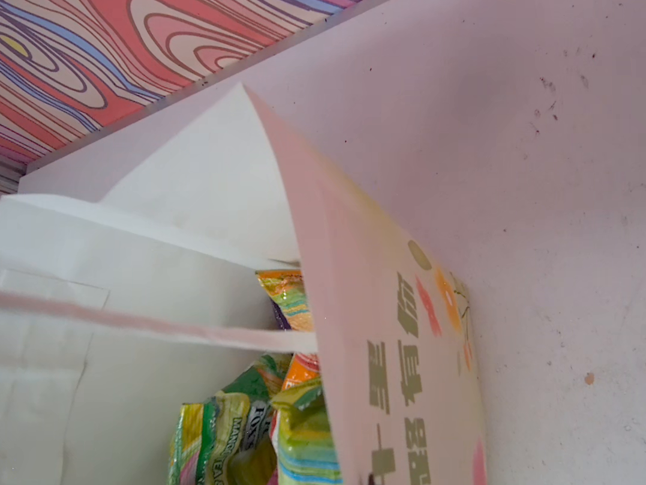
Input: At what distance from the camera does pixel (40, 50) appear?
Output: 22.5 inches.
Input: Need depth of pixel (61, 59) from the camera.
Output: 23.1 inches.
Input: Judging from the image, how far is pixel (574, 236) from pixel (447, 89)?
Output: 6.9 inches.
